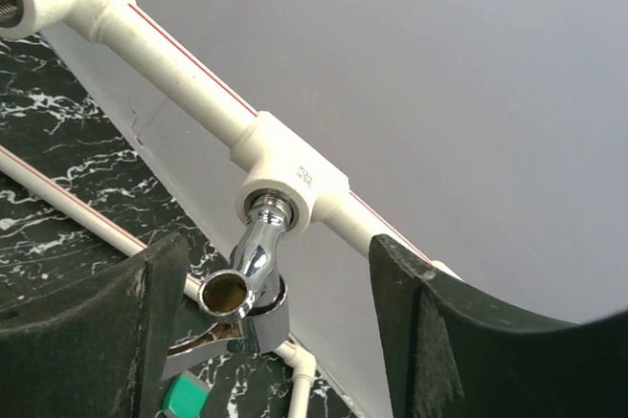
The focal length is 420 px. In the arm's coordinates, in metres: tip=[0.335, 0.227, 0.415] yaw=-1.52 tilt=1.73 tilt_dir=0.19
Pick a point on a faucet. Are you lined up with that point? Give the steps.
Faucet: pixel (242, 291)
Where the gripper would land if lowered vertically: (242, 272)
Offset right in the picture: about -0.002 m
Offset up in the picture: about -0.012 m
Picture right, in the arm's axes = (cos(yaw), sin(yaw)) = (cos(-1.52), sin(-1.52)) = (0.051, -0.999)
Picture up, in the arm's axes = (-sin(yaw), cos(yaw)) = (0.999, 0.051)
Move = offset right * picture right + offset up * picture up = -0.002 * (0.051, -0.999) + (-0.012) * (0.999, 0.051) = (-0.012, 0.001) m
Goal = tip + move = (0.335, 0.227) + (-0.012, 0.001) = (0.323, 0.228) m
Distance to move = sqrt((-0.012)^2 + 0.001^2) = 0.012 m
Lined up (within 0.02 m)? 0.012 < 0.02, so yes
